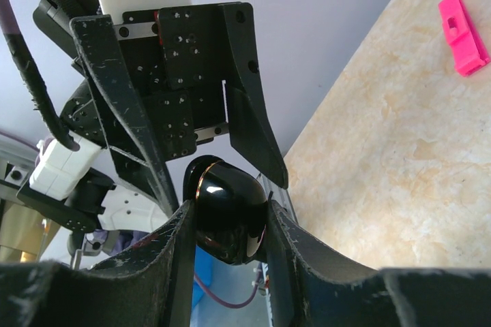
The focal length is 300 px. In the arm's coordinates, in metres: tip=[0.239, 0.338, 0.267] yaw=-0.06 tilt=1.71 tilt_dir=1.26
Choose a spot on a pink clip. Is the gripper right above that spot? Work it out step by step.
Pink clip: pixel (463, 37)
Going straight down, the gripper lands at: (233, 206)
Error right in the image ≈ 0.170 m
Error up in the image ≈ 0.275 m
Image right, in the arm's axes = (cos(yaw), sin(yaw)) = (cos(-0.06), sin(-0.06)) = (0.998, -0.060)
Image up, in the arm's axes = (-sin(yaw), cos(yaw)) = (0.060, 0.998)
Move = error right * image right + error up * image up = 0.170 * (0.998, -0.060) + 0.275 * (0.060, 0.998) = (0.186, 0.264) m
Target = tip + move = (0.239, 0.338) + (0.186, 0.264) = (0.425, 0.602) m
Distance to move = sqrt(0.186^2 + 0.264^2) = 0.323 m
Lined up (within 0.02 m)? 0.323 >= 0.02, so no
